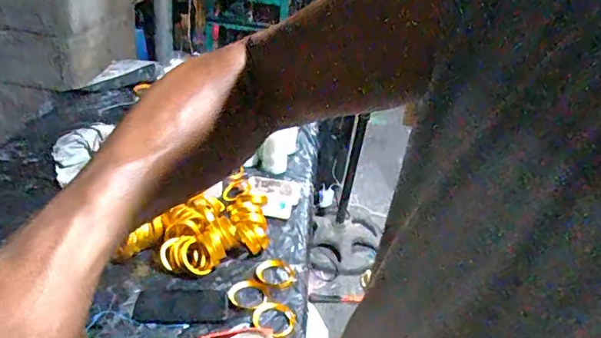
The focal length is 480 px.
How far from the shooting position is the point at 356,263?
6.454 feet

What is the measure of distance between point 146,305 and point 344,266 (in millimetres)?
1228

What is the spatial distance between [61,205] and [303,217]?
0.864 meters

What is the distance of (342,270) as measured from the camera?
6.318 feet

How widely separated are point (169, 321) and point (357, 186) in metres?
1.670

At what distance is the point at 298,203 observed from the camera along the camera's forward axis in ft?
3.744

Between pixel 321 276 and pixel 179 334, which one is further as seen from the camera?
pixel 321 276

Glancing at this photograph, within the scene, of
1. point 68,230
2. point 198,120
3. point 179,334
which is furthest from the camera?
point 179,334

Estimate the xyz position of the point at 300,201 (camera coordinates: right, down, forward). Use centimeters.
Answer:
(0.1, 7.8, 115.0)

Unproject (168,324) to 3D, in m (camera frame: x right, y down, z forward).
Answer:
(-0.219, 0.259, 0.797)

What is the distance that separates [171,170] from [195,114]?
0.046 meters

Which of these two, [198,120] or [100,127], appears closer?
[198,120]

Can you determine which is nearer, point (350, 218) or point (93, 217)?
point (93, 217)

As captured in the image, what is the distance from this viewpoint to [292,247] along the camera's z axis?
100.8cm

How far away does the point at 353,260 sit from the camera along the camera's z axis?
197.9 cm

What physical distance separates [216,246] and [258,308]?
0.160 metres

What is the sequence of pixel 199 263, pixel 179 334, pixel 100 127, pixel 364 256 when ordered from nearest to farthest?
pixel 179 334
pixel 199 263
pixel 100 127
pixel 364 256

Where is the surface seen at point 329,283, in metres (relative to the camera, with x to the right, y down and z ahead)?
(0.112, 0.448, 1.869)

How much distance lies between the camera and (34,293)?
236 millimetres

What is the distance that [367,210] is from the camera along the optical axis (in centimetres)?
227.7

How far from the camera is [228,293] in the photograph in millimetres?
866

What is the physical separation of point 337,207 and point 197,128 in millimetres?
1903

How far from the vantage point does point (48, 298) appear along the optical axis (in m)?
0.238
